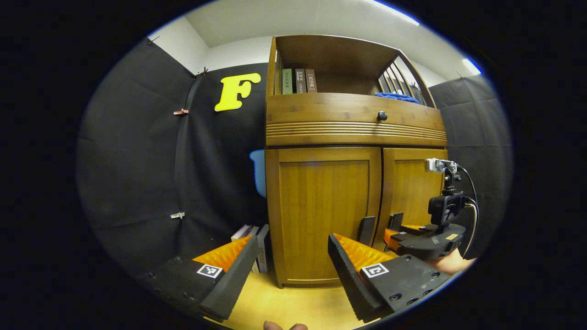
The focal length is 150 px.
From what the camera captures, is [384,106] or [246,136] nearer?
[384,106]

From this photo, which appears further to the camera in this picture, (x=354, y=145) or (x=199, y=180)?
(x=199, y=180)

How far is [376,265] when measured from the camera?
63mm

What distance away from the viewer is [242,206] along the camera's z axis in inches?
31.42

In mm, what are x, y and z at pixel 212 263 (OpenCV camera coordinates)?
(-61, 83, 75)

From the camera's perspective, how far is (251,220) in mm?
804

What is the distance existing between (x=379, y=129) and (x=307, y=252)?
423mm

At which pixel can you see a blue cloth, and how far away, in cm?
(398,96), 37.8 cm

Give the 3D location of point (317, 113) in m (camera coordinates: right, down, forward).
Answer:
(0.057, -0.146, 0.328)

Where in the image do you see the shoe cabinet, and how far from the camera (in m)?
(323, 201), 0.342 m

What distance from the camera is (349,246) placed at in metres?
0.110

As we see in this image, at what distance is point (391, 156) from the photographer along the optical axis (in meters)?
0.311

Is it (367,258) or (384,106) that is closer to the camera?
(367,258)

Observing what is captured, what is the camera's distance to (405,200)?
311mm

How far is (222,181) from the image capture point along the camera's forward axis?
78.8 cm

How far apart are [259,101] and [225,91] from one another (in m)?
0.280

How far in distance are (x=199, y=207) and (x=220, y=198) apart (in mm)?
175

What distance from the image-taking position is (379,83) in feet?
2.235

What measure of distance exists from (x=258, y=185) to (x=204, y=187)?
357 mm
